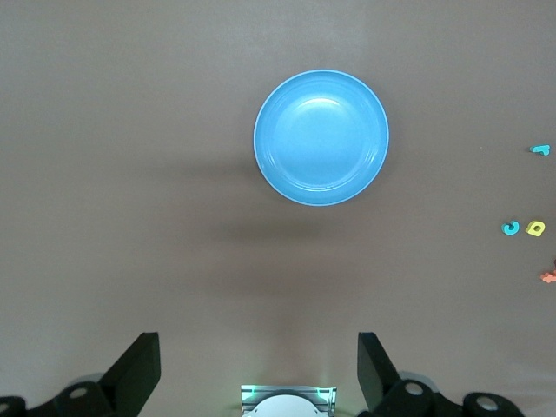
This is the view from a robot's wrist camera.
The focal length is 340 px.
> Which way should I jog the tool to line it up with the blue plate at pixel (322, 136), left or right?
right
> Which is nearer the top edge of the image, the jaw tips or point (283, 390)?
the jaw tips
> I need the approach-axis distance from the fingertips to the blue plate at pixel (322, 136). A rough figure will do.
0.36m
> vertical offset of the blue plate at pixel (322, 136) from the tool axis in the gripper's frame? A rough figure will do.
up: 0.15m
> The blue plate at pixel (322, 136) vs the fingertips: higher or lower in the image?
higher
